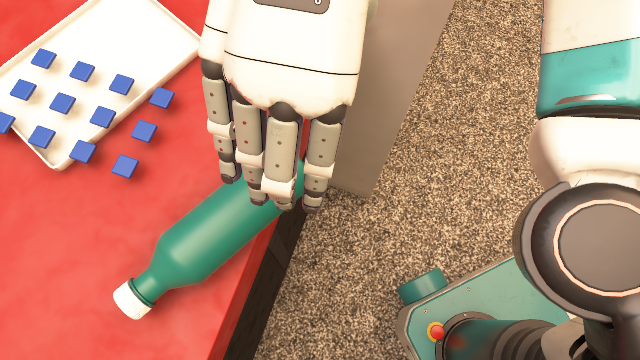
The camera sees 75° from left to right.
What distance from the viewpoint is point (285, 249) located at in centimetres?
103.7

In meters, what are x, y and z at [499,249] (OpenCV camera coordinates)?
(0.557, 0.216, 1.289)

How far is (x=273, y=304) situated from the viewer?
4.016ft

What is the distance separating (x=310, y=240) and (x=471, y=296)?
0.494 meters

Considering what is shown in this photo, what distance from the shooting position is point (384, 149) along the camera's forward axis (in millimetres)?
956

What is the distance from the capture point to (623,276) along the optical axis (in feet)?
0.869

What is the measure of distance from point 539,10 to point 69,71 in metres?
1.646

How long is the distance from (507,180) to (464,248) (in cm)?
27.7

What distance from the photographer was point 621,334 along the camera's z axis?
0.873 feet

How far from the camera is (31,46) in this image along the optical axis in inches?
19.28

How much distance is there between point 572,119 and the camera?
295mm

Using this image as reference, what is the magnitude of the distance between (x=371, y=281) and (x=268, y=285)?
389mm

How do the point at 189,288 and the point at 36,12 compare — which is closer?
the point at 189,288

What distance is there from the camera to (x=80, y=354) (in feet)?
1.299

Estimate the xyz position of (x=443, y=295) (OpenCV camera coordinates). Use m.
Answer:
(0.307, 0.287, 1.033)

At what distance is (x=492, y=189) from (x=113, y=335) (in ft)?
4.008

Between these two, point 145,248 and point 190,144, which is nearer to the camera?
point 145,248

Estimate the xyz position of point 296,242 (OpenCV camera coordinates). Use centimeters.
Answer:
(-7.2, 19.2, 127.5)

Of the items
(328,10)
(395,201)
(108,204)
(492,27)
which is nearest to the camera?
(328,10)

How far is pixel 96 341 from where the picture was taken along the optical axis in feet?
1.312

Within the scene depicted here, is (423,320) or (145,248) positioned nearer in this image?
(145,248)

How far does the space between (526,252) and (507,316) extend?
2.730ft

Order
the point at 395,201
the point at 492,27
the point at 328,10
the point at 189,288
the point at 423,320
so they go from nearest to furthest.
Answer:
the point at 328,10, the point at 189,288, the point at 423,320, the point at 395,201, the point at 492,27
